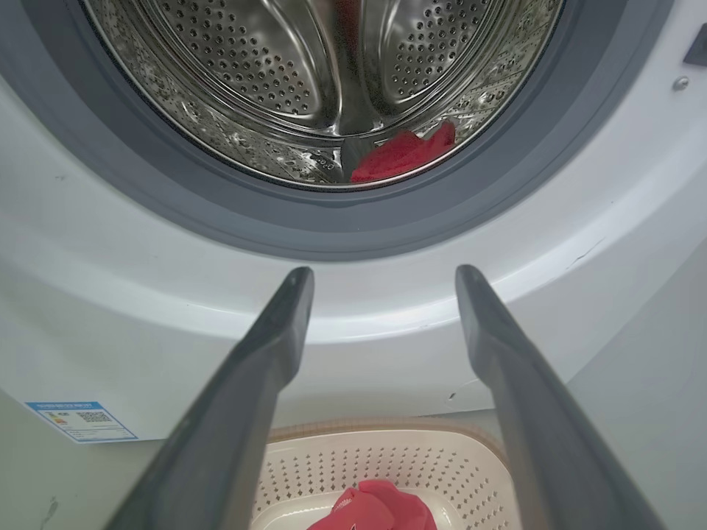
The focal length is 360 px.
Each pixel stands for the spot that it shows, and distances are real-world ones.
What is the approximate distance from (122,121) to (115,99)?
0.073 ft

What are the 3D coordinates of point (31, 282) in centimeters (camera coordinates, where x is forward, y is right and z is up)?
(25.1, -21.0, -1.1)

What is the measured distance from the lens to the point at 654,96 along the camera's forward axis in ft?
0.655

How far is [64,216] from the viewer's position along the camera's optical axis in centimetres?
23.9

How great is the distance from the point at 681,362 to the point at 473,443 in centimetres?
49.8

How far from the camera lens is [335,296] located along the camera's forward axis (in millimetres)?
315

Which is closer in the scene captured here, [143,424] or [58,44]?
[58,44]

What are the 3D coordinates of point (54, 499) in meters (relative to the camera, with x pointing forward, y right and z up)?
(0.437, -0.343, -0.269)

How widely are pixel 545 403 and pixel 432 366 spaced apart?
13.00 inches

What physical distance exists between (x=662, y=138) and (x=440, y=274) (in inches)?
7.27

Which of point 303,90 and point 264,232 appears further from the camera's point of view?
point 303,90

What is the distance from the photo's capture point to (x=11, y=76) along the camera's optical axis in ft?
0.586

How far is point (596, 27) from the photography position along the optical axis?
0.187 meters

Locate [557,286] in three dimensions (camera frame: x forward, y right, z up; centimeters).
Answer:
(29.6, 17.5, -1.9)

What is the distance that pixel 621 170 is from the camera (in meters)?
0.236

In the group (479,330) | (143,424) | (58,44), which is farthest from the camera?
(143,424)

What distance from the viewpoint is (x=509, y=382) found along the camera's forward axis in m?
0.071

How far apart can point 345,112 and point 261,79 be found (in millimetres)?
135

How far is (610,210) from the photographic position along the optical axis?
0.842 ft

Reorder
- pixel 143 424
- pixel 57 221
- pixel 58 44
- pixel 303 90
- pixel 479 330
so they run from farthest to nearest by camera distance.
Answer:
pixel 303 90, pixel 143 424, pixel 57 221, pixel 58 44, pixel 479 330

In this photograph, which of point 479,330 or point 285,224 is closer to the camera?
point 479,330

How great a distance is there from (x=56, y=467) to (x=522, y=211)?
59.6 centimetres

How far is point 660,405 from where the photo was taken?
519 millimetres
